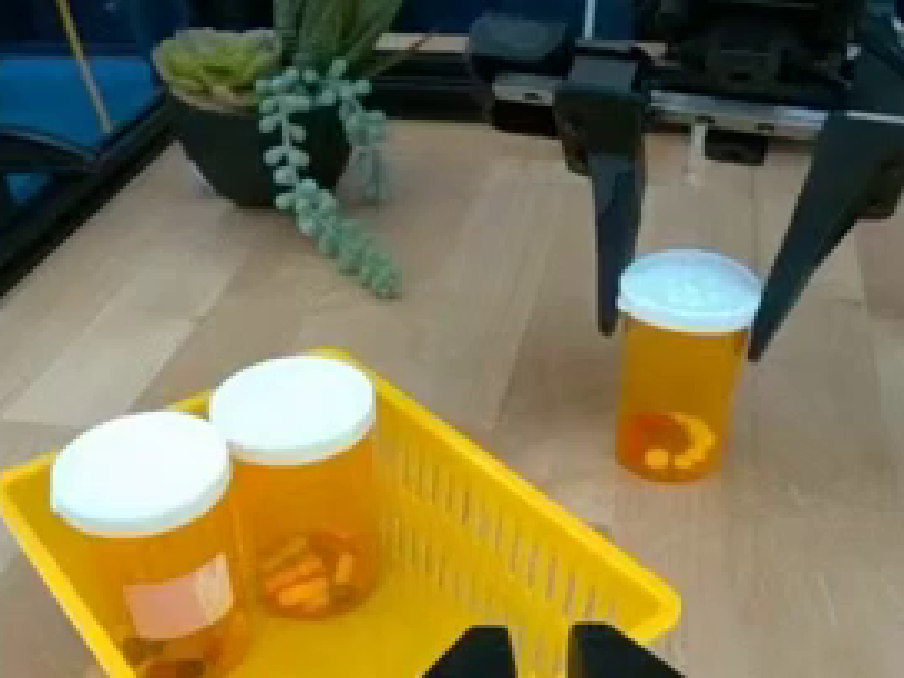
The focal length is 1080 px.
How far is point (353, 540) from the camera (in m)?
0.310
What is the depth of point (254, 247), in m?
0.524
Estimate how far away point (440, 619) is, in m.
0.319
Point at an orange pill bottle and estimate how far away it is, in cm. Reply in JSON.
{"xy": [686, 297], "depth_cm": 33.9}
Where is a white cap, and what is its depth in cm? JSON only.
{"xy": [141, 476], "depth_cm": 27.1}
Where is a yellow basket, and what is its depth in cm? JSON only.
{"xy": [493, 560], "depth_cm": 29.7}
